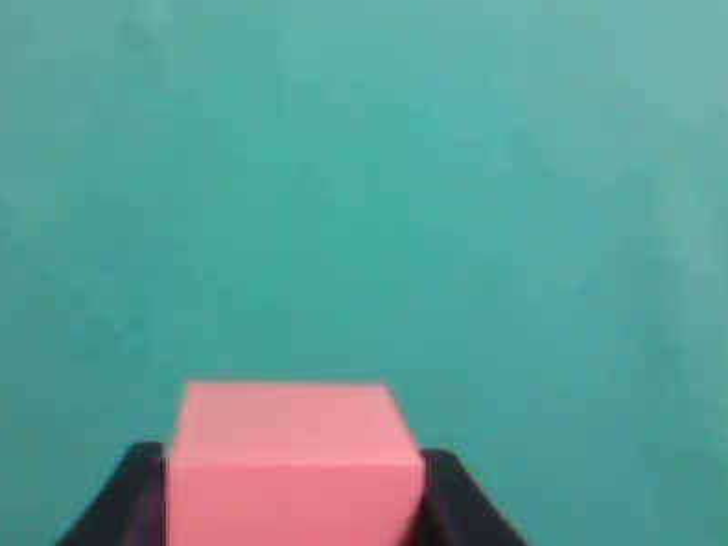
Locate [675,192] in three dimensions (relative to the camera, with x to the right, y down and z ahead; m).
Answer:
(0.088, -0.023, 0.265)

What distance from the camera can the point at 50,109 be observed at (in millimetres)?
291

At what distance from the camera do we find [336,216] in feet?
0.915

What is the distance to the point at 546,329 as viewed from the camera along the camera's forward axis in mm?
271

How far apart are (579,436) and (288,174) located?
4.58 inches

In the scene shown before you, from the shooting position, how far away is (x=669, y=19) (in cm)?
26.4

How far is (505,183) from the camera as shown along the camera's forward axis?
0.892 feet

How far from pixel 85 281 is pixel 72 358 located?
1.01 inches

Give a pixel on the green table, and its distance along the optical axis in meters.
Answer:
(72, 170), 0.290 meters

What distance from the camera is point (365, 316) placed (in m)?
0.278

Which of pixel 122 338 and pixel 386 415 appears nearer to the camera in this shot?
pixel 386 415

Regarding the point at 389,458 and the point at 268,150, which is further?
the point at 268,150

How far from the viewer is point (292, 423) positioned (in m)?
0.117

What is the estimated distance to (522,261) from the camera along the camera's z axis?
0.891 feet

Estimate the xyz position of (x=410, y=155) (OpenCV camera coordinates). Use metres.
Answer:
(0.014, -0.036, 0.276)

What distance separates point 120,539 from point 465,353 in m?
0.192

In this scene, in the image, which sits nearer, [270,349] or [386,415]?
[386,415]

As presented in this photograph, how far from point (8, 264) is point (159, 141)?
0.066 meters
